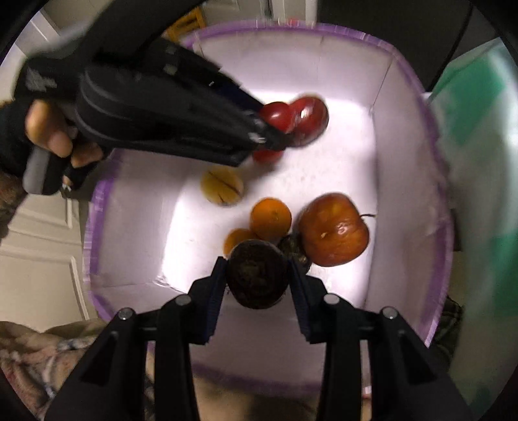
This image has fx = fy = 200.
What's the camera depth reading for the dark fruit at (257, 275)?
Approximately 10.1 cm.
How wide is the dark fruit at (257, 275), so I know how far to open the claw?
I'd estimate 3.4 cm.
